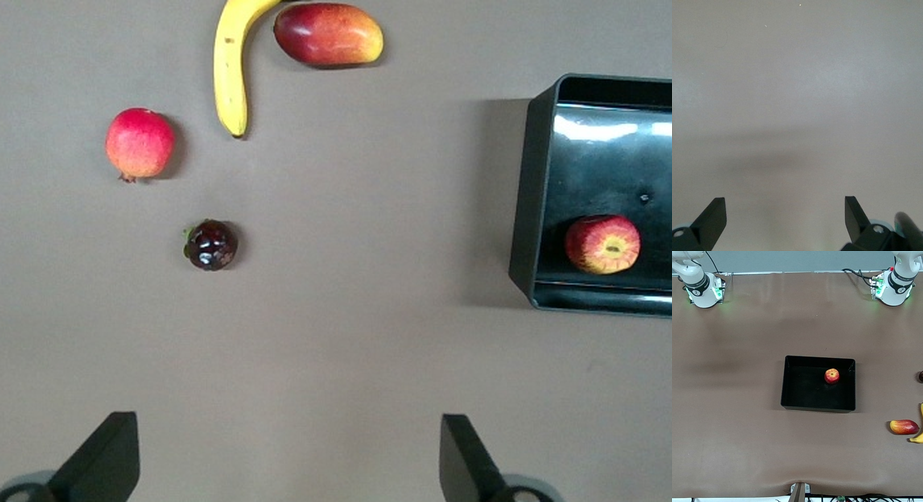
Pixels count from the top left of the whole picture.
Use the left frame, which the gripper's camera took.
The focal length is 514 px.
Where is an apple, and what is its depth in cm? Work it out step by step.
Pixel: (602, 245)
Endpoints: (600, 216), (604, 275)
Apparent size = sqrt((604 - 600)^2 + (275 - 216)^2) = 59 px
Physical size: about 6.6 cm
Distance = focal length * physical size / apparent size = 514 * 6.6 / 59 = 57.5 cm
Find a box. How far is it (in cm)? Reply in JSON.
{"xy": [529, 190], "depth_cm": 57.3}
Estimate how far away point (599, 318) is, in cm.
63.9
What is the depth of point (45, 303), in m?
0.667
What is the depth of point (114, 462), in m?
0.133
